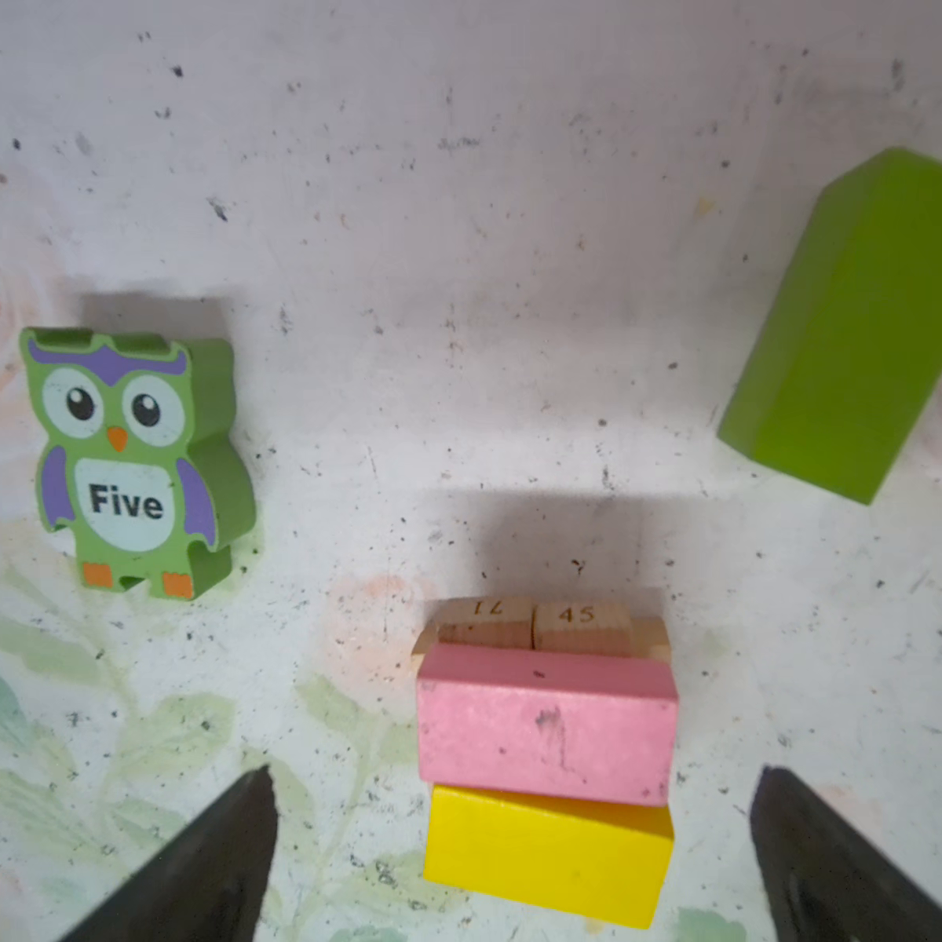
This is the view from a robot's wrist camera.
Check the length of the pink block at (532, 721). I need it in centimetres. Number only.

5.9

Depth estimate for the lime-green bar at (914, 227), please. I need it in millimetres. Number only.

101

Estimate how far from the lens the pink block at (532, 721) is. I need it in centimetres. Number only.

12.3

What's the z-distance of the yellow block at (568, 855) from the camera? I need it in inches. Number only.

5.2

